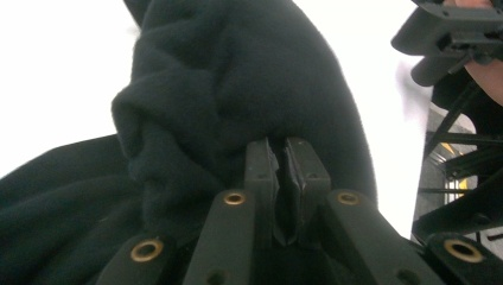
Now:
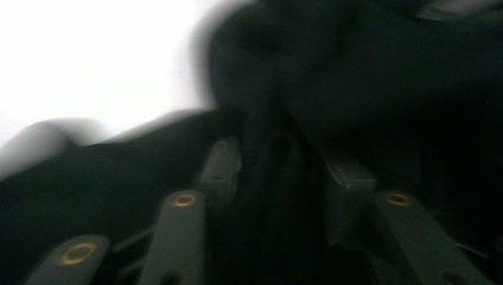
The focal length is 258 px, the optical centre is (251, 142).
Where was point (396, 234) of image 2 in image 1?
on the gripper
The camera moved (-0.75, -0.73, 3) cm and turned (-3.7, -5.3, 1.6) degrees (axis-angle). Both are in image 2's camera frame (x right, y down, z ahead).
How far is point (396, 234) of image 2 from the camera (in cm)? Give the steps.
In image 1: it moves with the camera, so can't triangulate
Estimated depth ≈ 5.6 cm
